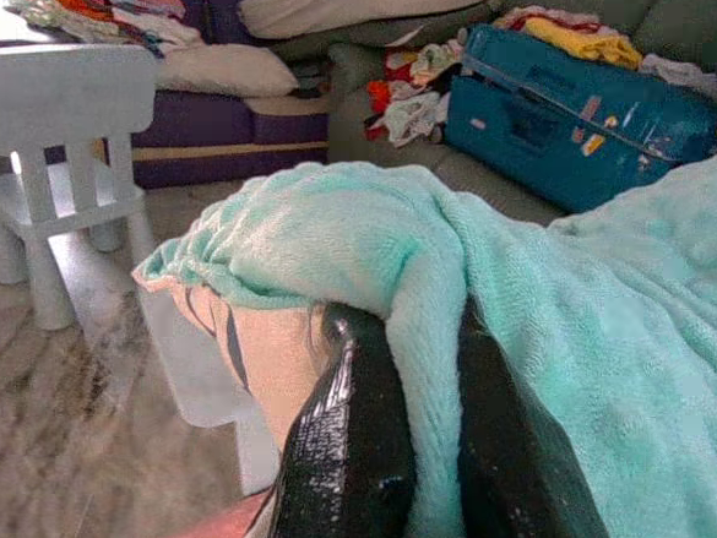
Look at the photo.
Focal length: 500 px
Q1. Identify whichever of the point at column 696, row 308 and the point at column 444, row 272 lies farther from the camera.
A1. point at column 696, row 308

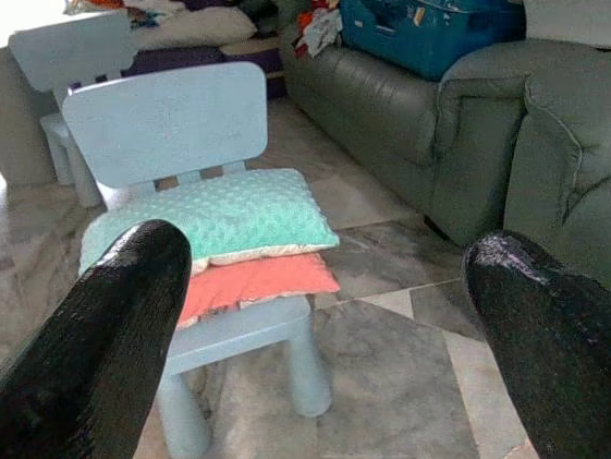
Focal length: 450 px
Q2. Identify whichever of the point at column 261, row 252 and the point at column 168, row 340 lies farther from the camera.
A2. point at column 261, row 252

